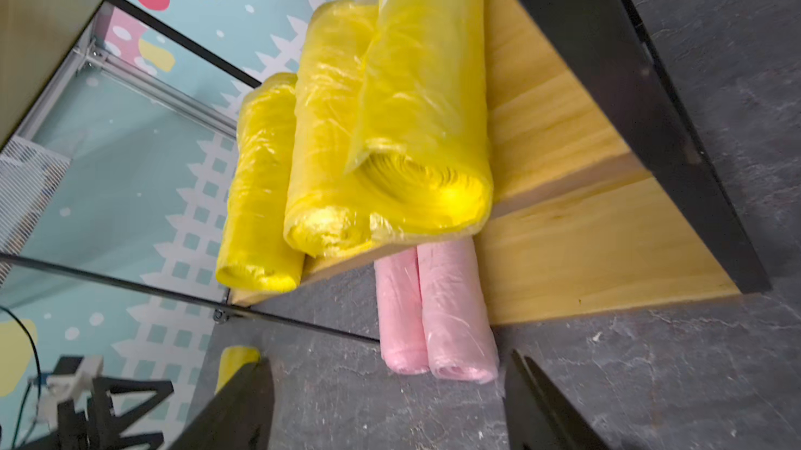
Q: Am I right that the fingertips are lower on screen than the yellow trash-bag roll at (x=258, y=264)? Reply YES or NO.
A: YES.
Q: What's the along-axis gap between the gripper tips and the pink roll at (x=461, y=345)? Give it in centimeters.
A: 12.1 centimeters ahead.
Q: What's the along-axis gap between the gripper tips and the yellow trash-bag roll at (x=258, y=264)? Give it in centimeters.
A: 9.6 centimeters ahead.
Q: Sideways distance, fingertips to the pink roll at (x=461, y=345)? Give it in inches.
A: 2.1 inches right, more or less.
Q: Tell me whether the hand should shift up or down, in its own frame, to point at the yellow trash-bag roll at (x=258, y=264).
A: It's down.
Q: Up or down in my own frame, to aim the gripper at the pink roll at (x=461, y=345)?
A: Shift down.
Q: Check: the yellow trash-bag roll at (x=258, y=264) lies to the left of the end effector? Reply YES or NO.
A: YES
